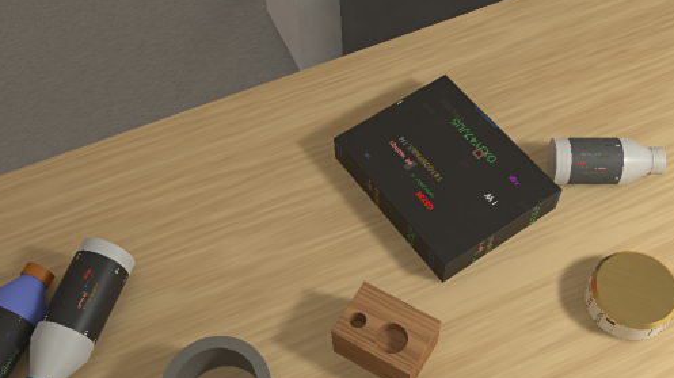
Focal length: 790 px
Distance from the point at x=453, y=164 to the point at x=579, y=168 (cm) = 13
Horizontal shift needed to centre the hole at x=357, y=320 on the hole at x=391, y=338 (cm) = 4
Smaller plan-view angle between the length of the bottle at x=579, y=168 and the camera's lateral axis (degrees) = 2
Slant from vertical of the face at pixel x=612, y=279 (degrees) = 90
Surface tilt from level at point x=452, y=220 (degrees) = 0
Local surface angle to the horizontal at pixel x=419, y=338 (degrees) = 1
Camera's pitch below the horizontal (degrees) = 57
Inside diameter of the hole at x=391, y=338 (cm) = 3
